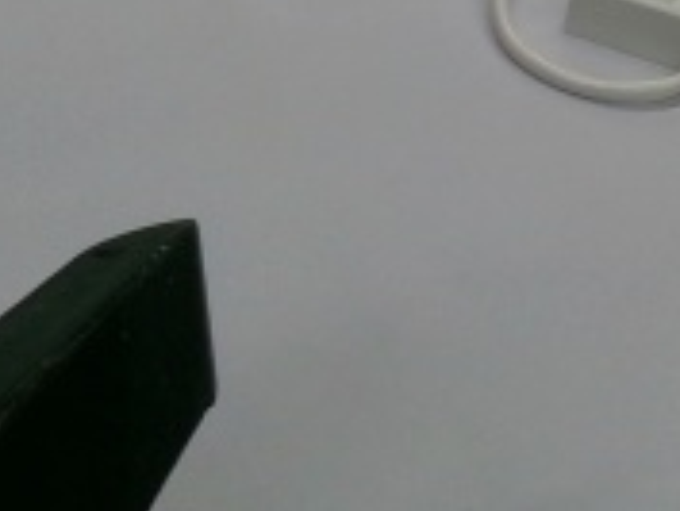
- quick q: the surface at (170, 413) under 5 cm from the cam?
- no
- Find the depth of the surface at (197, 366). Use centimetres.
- 9.6 cm
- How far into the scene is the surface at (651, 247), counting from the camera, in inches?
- 9.8 in
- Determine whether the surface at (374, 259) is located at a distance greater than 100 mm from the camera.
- yes
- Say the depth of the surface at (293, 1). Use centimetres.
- 36.8 cm
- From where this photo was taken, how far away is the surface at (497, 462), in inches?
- 7.6 in
